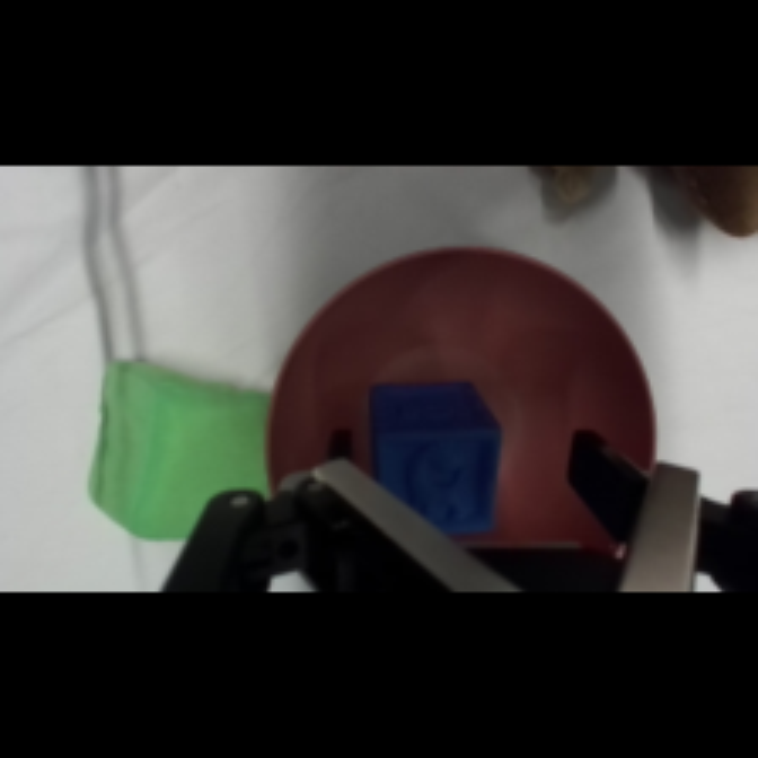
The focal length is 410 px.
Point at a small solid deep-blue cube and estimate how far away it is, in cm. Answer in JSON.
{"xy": [434, 444], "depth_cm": 16.6}
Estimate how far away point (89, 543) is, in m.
0.240
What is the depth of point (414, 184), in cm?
23.3
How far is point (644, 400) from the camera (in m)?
0.184
